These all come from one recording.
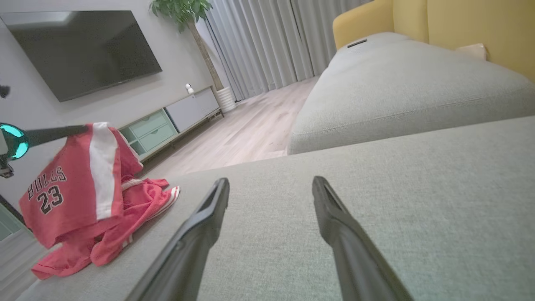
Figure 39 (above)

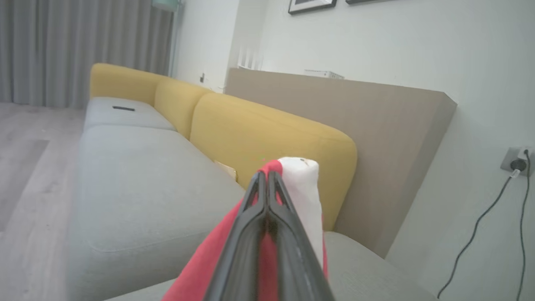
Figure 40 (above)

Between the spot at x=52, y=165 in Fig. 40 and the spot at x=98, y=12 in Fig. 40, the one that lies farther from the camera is the spot at x=98, y=12 in Fig. 40.
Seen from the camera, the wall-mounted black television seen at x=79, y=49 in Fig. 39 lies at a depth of 1.84 metres.
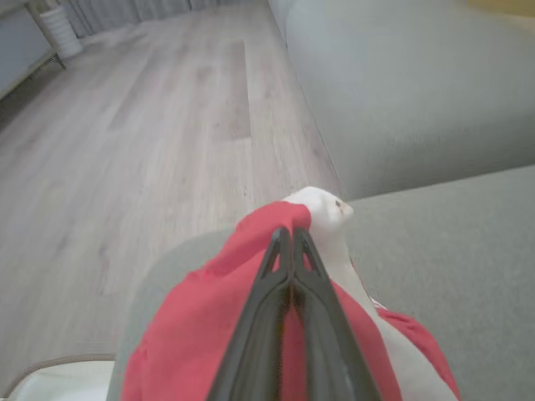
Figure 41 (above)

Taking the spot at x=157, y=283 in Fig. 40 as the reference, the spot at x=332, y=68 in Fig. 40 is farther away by 0.85 metres.
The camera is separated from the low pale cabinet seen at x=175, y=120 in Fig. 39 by 2.39 metres.
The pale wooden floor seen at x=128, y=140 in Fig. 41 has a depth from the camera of 1.34 metres.
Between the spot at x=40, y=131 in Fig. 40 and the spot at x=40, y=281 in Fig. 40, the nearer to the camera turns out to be the spot at x=40, y=281 in Fig. 40.
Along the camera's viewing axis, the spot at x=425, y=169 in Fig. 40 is 0.89 metres out.
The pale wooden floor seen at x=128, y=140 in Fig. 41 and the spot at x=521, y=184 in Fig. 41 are 1.44 metres apart.
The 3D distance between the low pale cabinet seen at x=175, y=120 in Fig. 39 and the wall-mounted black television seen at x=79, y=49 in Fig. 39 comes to 1.05 metres.
